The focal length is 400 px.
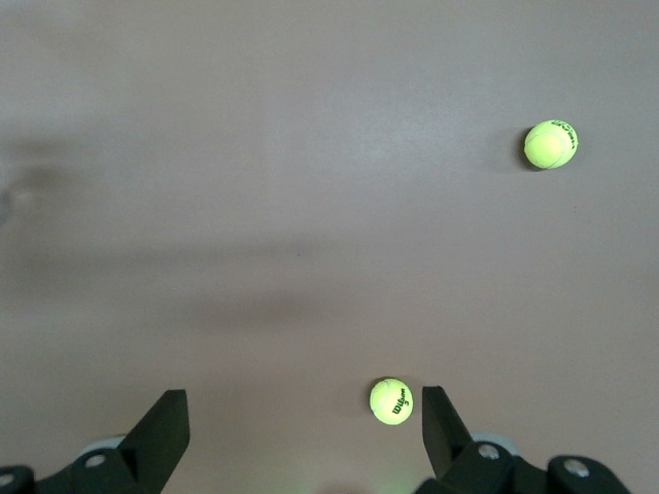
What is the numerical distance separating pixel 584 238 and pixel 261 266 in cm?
51.1

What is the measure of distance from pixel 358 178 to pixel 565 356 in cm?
45.1

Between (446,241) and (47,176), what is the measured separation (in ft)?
2.080

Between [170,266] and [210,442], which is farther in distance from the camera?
[210,442]

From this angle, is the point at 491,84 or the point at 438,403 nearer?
the point at 438,403

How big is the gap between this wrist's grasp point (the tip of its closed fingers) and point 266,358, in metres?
0.527

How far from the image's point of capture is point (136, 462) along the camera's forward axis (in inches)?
4.47

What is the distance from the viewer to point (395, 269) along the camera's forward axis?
0.635 m

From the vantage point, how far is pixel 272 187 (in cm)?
61.7

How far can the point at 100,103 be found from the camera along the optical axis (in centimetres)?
60.0

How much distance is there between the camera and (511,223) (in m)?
0.619

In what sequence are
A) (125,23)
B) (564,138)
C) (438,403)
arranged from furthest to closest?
(125,23) > (564,138) > (438,403)

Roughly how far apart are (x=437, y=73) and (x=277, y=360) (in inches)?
20.28

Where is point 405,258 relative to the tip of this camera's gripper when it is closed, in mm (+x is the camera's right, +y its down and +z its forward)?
(127, -44, 468)

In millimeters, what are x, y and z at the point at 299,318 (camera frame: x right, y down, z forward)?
(-54, 114, 652)

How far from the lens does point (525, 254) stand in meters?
0.626

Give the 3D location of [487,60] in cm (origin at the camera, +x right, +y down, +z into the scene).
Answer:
(22.8, -27.6, 57.8)

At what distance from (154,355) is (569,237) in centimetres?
70.2

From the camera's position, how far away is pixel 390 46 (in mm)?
578

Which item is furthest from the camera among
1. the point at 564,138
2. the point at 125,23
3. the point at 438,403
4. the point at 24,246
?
the point at 24,246

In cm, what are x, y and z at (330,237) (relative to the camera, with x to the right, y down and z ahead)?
(-0.3, -1.8, 62.8)

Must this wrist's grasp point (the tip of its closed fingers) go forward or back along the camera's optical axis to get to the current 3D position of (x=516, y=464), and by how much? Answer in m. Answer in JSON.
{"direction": "back", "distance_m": 0.063}

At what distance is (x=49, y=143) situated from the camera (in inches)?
24.07

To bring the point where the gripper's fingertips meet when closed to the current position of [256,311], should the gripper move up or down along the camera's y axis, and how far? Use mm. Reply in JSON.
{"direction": "down", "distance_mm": 43}

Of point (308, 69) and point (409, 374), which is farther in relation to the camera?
point (409, 374)

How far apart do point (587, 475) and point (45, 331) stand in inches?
31.23

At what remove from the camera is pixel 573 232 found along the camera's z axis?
24.35 inches
